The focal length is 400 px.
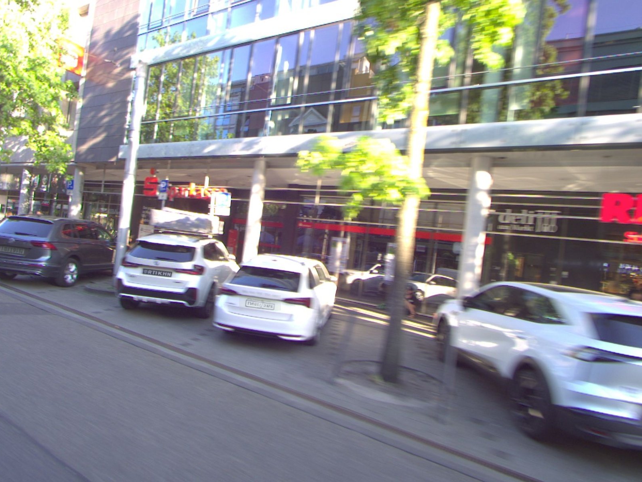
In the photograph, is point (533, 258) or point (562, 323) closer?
point (562, 323)

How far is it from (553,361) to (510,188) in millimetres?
8110

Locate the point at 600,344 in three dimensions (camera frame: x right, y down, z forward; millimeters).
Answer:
(2629, 945, 3870)

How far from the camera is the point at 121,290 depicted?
7.36 m

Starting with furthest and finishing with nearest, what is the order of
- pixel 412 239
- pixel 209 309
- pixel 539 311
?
pixel 209 309 > pixel 412 239 > pixel 539 311

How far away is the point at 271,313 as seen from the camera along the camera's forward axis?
618 centimetres

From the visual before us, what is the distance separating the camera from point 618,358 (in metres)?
3.74

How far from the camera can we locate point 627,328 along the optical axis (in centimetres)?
387

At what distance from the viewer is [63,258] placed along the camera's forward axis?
913 centimetres

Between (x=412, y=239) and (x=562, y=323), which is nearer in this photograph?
(x=562, y=323)

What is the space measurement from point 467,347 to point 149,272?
5685 mm

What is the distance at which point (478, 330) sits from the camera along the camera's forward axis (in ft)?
19.2

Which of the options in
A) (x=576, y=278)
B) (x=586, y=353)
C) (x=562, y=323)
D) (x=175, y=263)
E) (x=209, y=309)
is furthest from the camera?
(x=576, y=278)

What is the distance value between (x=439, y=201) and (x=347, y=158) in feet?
26.2

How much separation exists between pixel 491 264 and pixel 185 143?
10.4 m

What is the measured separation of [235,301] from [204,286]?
5.32 feet

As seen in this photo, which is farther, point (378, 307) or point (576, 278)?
point (378, 307)

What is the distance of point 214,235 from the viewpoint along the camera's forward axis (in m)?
9.48

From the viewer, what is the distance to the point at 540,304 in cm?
475

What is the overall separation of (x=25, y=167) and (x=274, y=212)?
13.6 meters

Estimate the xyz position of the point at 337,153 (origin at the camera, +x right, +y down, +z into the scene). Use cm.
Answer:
(19, -103, 490)

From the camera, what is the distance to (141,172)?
1679 centimetres

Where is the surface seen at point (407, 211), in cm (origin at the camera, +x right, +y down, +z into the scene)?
(119, -40, 558)
